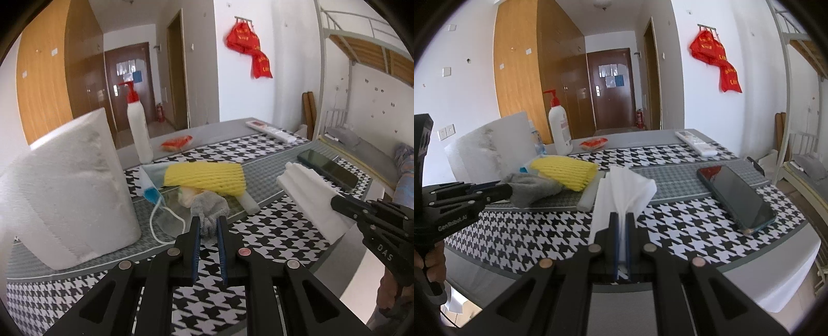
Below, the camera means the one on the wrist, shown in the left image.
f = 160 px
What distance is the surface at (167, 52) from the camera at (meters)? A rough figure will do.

2.04 meters

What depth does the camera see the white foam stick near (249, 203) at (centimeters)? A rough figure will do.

23 centimeters

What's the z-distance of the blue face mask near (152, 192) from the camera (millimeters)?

198 millimeters

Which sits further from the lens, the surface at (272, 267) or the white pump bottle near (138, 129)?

the white pump bottle near (138, 129)

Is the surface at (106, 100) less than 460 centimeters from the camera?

yes

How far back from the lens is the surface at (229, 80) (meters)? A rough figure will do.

1.21 meters

